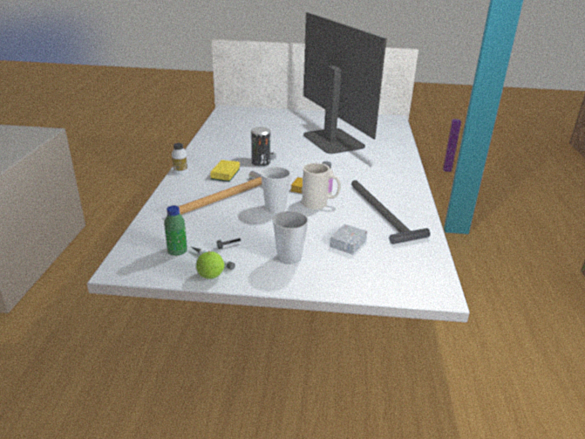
In the comparison between the sponge near (225, 170) and the box near (348, 238), the closer to the camera is the box.
In the real scene, the box near (348, 238) and the cup near (289, 237) are separated by 0.18 m, point to point.
Out of the monitor near (343, 80) and point (362, 234), the one further from the camera is the monitor near (343, 80).
The cup near (289, 237) appears at a camera distance of 1.16 m.
